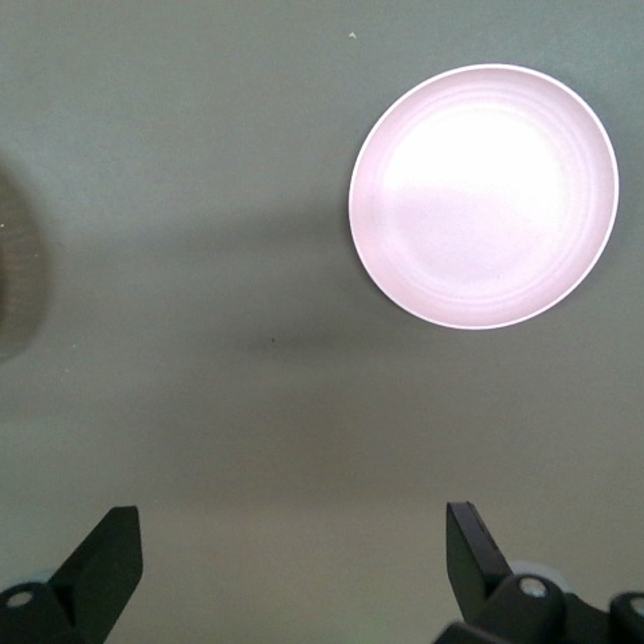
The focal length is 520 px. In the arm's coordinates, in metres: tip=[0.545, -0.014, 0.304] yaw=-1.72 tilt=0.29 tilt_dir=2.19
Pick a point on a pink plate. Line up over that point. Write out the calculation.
Pink plate: at (487, 187)
Spot straight below the gripper: (383, 291)
Gap right in the image ≈ 0.078 m
Gap up in the image ≈ 0.082 m
Image right, in the arm's axes = (cos(yaw), sin(yaw)) = (cos(-1.72), sin(-1.72)) = (-0.149, -0.989)
Image up, in the arm's axes = (-sin(yaw), cos(yaw)) = (0.989, -0.149)
Move = gap right * image right + gap up * image up = 0.078 * (-0.149, -0.989) + 0.082 * (0.989, -0.149) = (0.069, -0.089) m
New position = tip + move = (0.545, -0.014) + (0.069, -0.089) = (0.614, -0.103) m
Length of the move = sqrt(0.069^2 + (-0.089)^2) = 0.113 m
Lined up before the move (within 0.02 m)? 0.113 >= 0.02, so no
